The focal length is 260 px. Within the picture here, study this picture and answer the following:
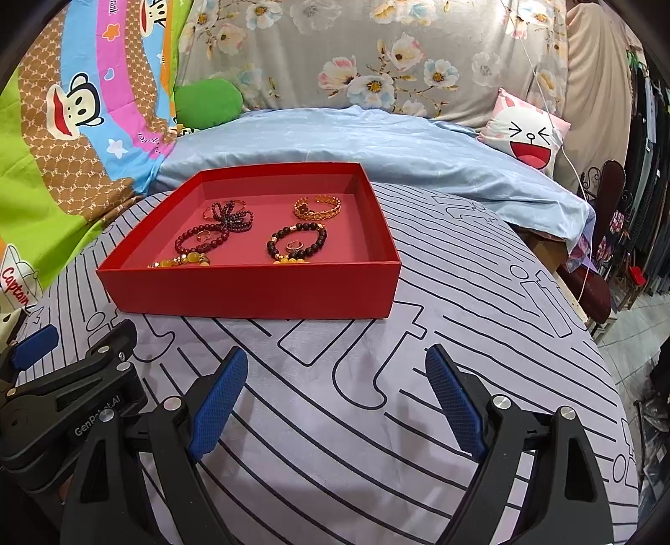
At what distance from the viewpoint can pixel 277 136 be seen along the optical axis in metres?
0.561

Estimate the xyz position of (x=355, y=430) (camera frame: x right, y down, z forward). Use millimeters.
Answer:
(11, 82, 127)

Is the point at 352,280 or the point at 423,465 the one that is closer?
the point at 423,465

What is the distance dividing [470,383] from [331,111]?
1154 millimetres

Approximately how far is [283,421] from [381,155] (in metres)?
0.480

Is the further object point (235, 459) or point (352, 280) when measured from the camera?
point (352, 280)

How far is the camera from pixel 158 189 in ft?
1.529

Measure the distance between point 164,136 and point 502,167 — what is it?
96.2cm

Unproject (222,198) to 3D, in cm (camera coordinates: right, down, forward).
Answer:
(-17.1, -12.6, 35.1)

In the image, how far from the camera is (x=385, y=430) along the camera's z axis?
0.416 feet

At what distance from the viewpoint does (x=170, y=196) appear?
257 millimetres

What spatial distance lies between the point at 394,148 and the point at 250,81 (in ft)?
3.045

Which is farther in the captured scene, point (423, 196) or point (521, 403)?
point (423, 196)

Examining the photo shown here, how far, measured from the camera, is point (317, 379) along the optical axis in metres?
0.151

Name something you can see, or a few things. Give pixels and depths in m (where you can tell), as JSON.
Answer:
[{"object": "black bead bracelet", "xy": [298, 243]}, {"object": "gold chain cuff", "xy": [317, 208]}, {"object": "red tray", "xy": [251, 294], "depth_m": 0.164}]

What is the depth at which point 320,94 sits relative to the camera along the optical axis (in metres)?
0.983

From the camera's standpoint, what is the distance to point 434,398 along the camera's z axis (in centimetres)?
14.0

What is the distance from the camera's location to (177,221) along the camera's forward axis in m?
0.280
